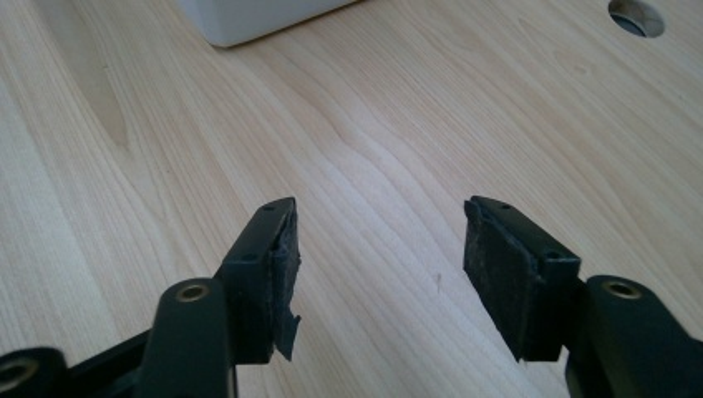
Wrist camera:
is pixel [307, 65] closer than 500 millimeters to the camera yes
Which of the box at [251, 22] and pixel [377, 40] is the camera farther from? pixel [377, 40]
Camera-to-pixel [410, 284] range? about 185 millimeters
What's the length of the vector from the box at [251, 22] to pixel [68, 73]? about 112 millimeters
